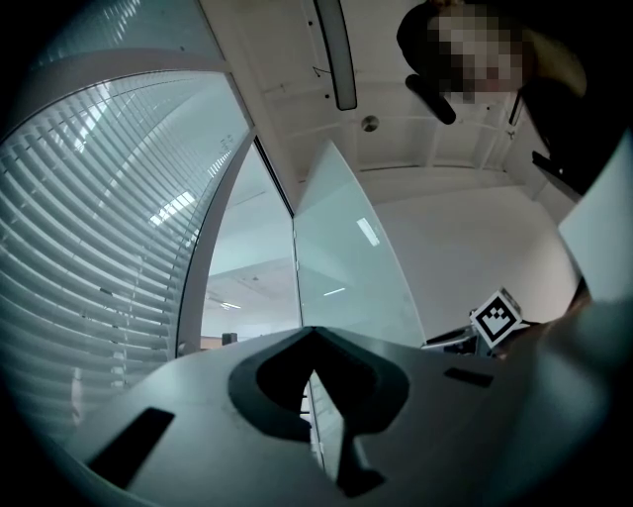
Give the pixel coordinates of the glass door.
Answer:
[346, 257]

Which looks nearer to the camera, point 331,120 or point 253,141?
point 253,141

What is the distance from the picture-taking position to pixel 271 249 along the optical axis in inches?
82.37

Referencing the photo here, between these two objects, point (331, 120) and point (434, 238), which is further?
point (331, 120)

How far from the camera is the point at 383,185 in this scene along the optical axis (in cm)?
221.3

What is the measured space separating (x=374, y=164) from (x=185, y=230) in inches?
117.38

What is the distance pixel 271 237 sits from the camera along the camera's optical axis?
7.176 feet

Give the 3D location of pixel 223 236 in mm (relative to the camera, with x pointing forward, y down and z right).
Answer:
(2464, -305, -1703)

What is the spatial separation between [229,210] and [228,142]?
2.701 m

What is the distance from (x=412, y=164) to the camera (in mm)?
2326

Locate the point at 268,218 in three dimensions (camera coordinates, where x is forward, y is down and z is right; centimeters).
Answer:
(237.7, -57.3, -79.0)

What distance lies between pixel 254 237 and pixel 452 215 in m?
2.842

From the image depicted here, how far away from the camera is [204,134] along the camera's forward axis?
33.2cm

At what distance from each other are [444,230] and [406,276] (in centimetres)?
81.0

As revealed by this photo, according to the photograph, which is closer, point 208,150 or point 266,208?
point 208,150

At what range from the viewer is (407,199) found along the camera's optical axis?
172.2 centimetres

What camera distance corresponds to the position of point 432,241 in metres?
1.420

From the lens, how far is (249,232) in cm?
233.9
